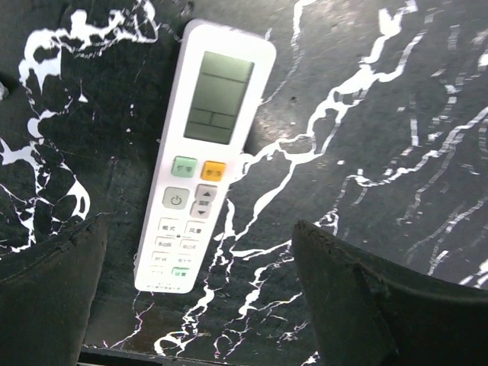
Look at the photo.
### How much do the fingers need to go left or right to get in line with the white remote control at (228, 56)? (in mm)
Maybe 12 mm to the right.

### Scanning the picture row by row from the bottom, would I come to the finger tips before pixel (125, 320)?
No.

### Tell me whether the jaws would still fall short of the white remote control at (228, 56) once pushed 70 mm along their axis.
No.

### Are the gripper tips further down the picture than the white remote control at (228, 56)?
Yes.

